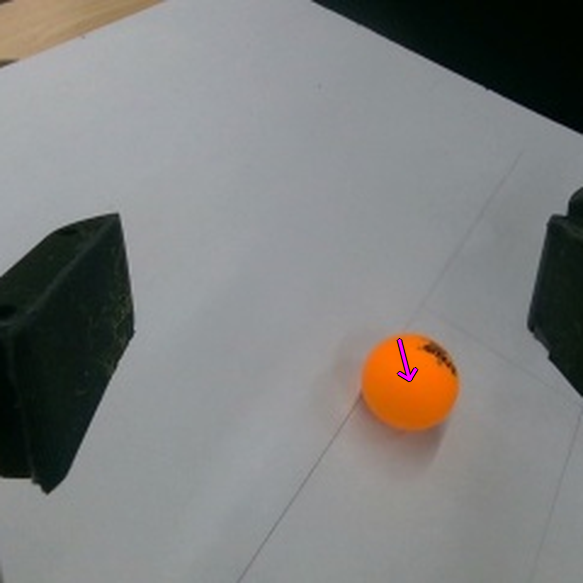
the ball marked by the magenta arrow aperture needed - 3.9cm
